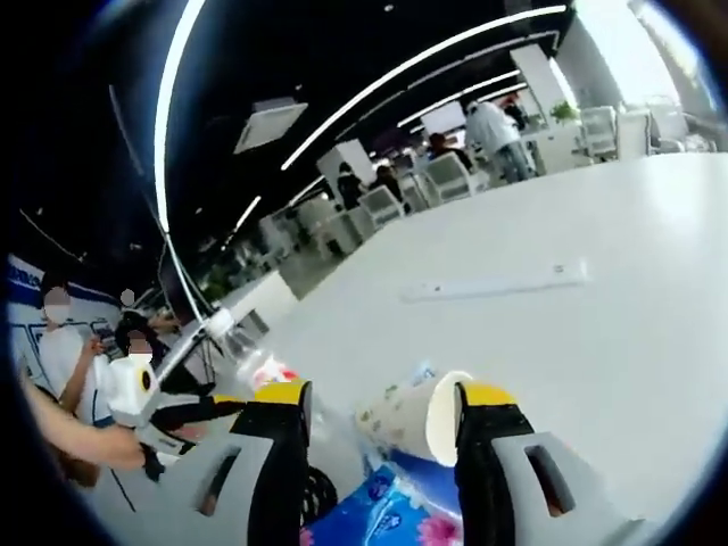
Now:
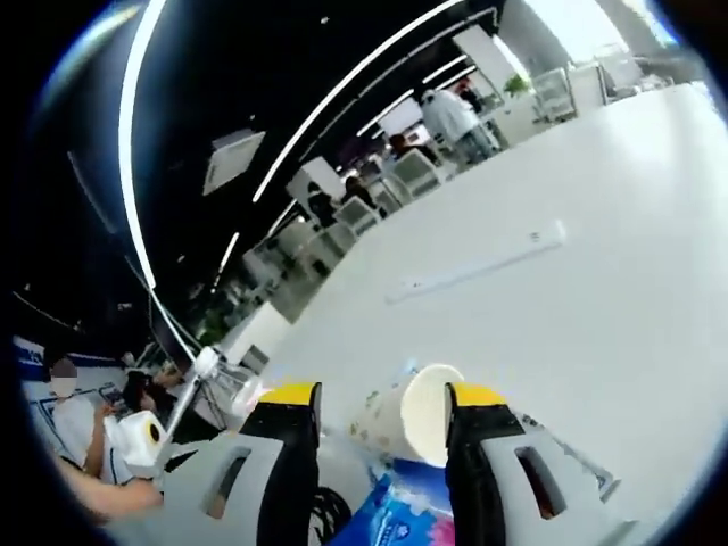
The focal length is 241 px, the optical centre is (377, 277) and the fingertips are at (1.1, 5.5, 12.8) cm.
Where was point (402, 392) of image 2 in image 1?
[429, 392]
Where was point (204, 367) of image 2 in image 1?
[218, 329]
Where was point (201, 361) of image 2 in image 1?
[216, 322]
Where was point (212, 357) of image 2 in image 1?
[228, 321]
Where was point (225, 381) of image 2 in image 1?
[224, 341]
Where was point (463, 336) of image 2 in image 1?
[478, 349]
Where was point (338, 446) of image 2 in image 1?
[338, 432]
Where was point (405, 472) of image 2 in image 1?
[409, 467]
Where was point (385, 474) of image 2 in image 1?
[383, 465]
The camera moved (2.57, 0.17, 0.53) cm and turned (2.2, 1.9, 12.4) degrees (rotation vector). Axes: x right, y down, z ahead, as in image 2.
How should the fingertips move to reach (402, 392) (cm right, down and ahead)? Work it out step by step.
Match in image 1: (429, 392)
Lens distortion: too large to triangulate
Estimated depth ≈ 12.1 cm
Right of the camera ≈ 1.3 cm
Down from the camera ≈ 6.3 cm
Offset = (right, down, depth) - fingertips = (1.3, 6.3, 12.1) - (1.1, 5.5, 12.8) = (0.2, 0.8, -0.7) cm
Between the fingers? yes
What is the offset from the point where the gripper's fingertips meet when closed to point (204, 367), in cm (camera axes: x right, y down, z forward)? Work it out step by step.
Match in image 1: (218, 329)
Lens distortion: too large to triangulate
Estimated depth ≈ 18.4 cm
Right of the camera ≈ -17.6 cm
Down from the camera ≈ 9.1 cm
Offset = (right, down, depth) - fingertips = (-17.6, 9.1, 18.4) - (1.1, 5.5, 12.8) = (-18.7, 3.6, 5.6) cm
Between the fingers? no
